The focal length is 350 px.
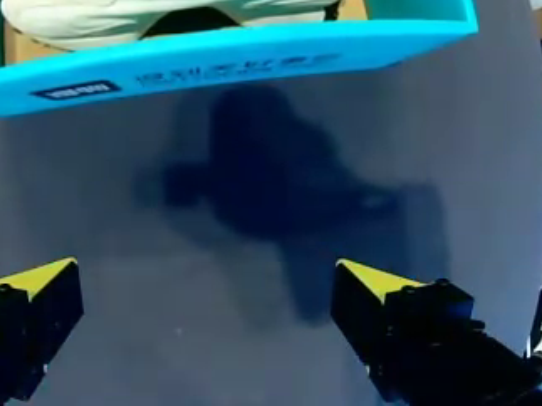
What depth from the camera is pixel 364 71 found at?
1.025 feet

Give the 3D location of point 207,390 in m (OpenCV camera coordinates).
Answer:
(-0.059, 0.208, 0.346)

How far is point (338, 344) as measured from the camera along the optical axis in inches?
14.37

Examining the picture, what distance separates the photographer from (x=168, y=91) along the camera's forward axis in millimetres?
279

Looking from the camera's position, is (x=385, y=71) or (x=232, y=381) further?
(x=232, y=381)

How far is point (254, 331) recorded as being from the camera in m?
0.340

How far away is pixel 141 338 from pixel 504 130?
1.539 feet

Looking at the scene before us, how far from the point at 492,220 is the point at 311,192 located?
0.255 m

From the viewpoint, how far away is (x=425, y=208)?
35.5 centimetres

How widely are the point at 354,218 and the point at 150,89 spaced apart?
221mm

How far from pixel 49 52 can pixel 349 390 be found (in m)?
0.487

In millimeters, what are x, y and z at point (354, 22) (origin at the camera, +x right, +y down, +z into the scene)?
(48, -92, 165)

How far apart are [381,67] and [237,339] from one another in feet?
0.981

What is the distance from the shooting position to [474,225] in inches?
14.85

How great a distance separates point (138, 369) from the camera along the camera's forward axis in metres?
0.326

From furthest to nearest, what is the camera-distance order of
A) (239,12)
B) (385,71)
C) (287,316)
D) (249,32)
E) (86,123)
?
(287,316) > (385,71) > (86,123) > (239,12) > (249,32)

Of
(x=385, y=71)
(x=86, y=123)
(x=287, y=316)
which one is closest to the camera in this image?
(x=86, y=123)

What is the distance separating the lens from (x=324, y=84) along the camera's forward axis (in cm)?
30.7

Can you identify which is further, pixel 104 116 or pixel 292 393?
pixel 292 393

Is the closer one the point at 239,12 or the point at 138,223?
the point at 239,12

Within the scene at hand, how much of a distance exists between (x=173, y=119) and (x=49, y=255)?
17.7cm

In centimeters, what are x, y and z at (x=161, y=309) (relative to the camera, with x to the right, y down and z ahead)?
(-9.9, 10.5, 31.7)

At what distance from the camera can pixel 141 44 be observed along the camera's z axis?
0.474 ft
